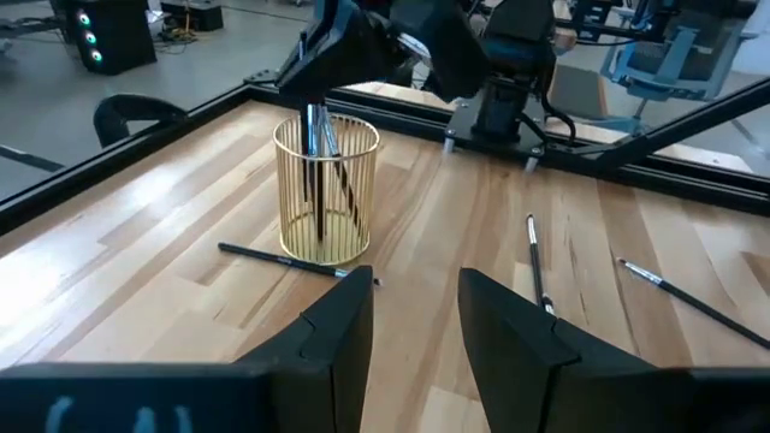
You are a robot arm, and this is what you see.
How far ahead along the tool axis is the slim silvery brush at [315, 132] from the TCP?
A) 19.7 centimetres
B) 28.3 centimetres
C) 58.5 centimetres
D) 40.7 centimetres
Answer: A) 19.7 centimetres
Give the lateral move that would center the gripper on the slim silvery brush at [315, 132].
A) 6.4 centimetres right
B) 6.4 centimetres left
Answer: B) 6.4 centimetres left
